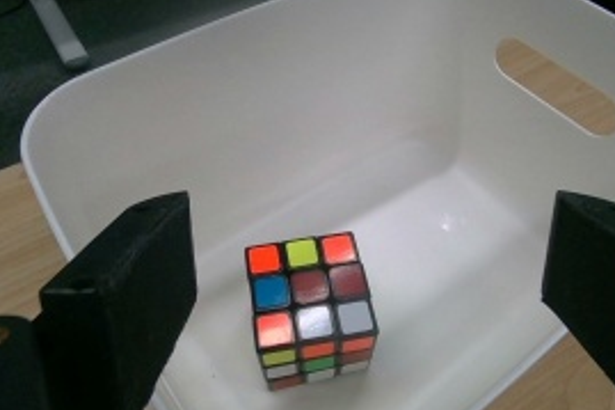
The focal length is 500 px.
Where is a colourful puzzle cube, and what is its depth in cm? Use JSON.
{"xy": [314, 321], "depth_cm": 22.7}
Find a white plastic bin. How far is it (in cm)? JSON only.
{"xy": [332, 113], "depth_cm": 31.0}
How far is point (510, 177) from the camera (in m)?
0.331
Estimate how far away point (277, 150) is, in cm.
30.0
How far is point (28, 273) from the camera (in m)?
0.303
